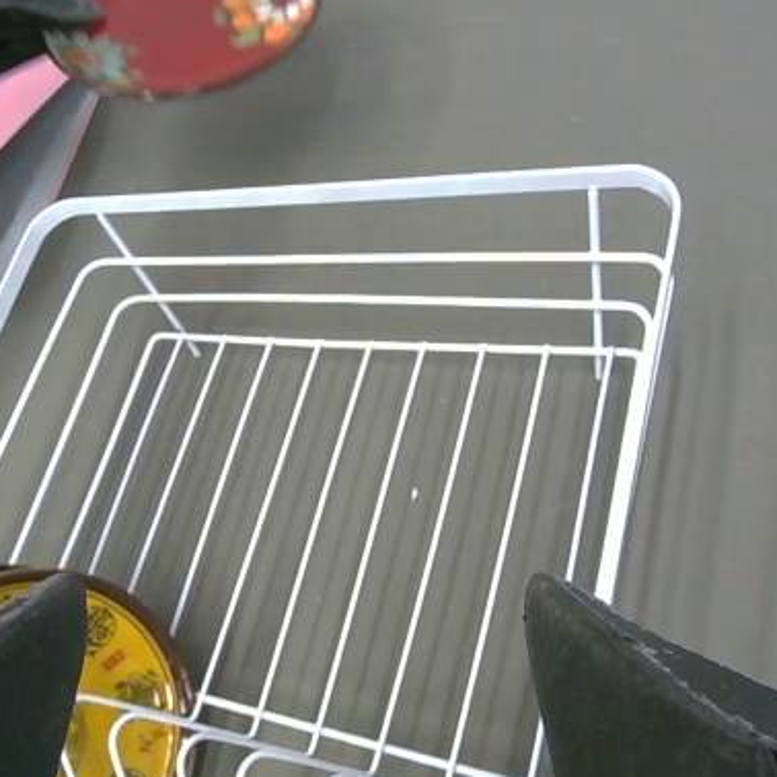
How far must I push the gripper forward so the fingertips line up with the red plate seen at (171, 38)? Answer in cm.
Answer:
40.6
Looking at the image, how far left or right of the fingertips is the red plate seen at (171, 38)? Answer in cm. Count right as positive.
Answer:
-8.2
